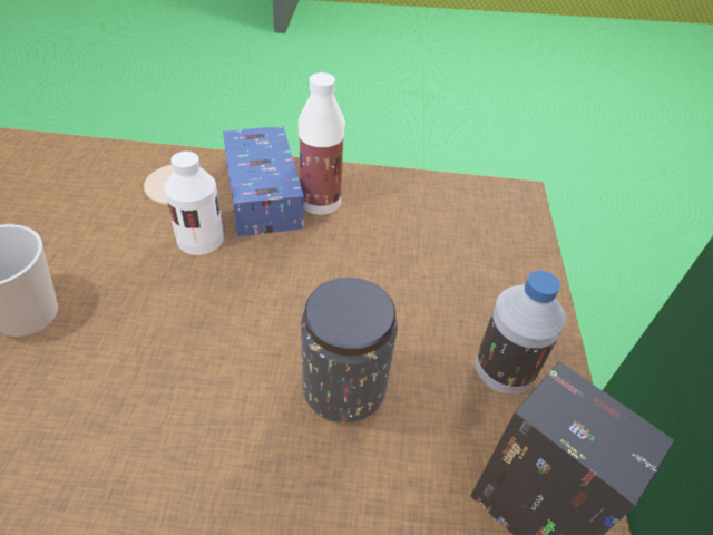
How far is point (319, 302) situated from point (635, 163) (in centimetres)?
189.2

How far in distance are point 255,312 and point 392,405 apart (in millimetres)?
194

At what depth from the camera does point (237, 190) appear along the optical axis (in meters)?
0.708

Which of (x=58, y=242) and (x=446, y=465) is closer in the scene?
(x=446, y=465)

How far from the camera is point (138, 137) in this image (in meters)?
1.939

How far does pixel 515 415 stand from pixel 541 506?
9.3cm

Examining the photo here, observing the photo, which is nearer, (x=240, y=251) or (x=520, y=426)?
(x=520, y=426)

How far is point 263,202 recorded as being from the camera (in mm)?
700

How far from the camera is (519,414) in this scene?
1.303ft

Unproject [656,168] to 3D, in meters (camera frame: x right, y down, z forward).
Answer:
(1.086, -0.357, 1.995)

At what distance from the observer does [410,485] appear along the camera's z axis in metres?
0.515

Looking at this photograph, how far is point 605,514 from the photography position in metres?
0.383

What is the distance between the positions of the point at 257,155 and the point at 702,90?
244.4cm

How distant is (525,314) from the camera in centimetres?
51.8

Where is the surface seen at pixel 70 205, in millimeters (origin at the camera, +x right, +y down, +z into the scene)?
(-391, -85, 755)

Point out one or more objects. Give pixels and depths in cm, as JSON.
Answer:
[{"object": "box", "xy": [569, 460], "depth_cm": 38.2}, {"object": "jar", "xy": [347, 348], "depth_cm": 46.4}, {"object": "bottle", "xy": [520, 333], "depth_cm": 52.1}]

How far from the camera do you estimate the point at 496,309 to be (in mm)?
543

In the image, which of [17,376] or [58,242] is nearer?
[17,376]
